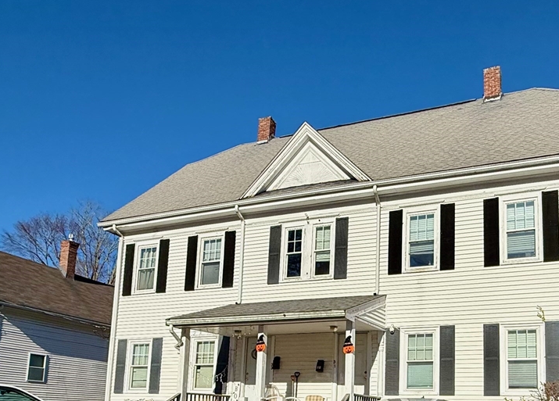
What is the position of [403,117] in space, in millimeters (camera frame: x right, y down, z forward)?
(3830, -2576, 23907)

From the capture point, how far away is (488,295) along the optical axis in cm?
1748

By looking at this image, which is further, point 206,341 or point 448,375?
point 206,341

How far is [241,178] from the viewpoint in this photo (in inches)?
926

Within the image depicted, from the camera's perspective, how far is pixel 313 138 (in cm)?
2095

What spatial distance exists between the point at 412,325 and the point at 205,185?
29.0 ft

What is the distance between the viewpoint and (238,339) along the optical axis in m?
20.6

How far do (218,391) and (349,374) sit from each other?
5.25 meters

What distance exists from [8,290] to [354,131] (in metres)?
13.7

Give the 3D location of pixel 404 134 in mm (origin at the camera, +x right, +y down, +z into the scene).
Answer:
(3598, -1895, 22201)

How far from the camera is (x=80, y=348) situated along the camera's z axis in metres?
29.3

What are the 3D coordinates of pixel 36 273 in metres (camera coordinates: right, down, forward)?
(-9.90, 2.97, 30.95)

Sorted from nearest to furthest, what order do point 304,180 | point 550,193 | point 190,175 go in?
point 550,193 → point 304,180 → point 190,175

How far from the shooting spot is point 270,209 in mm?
21079

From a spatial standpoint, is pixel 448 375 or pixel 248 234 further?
pixel 248 234

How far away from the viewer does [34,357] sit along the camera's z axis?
27.4m

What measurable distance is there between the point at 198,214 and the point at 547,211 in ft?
31.8

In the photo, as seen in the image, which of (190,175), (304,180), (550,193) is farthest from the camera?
(190,175)

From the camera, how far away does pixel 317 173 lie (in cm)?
2083

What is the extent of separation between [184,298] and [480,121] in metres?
9.65

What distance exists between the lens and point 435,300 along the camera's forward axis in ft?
59.3

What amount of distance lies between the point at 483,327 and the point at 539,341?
1.21m

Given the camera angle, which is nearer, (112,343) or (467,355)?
(467,355)
